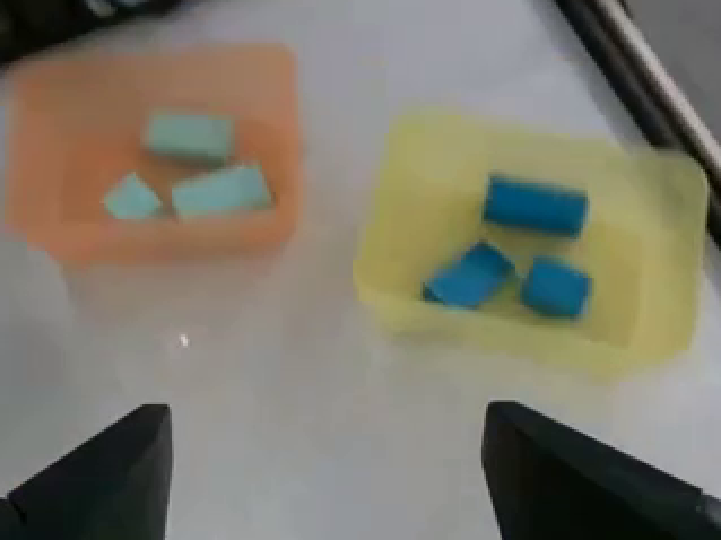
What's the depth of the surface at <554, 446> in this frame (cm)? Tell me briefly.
The surface at <554, 446> sits about 9cm away.

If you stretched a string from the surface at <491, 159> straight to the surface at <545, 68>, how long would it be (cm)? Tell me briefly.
The distance is about 12cm.

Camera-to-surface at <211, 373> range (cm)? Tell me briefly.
The depth is 46cm.

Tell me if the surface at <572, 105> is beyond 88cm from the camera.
no

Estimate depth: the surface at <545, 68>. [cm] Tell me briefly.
Depth: 56cm.

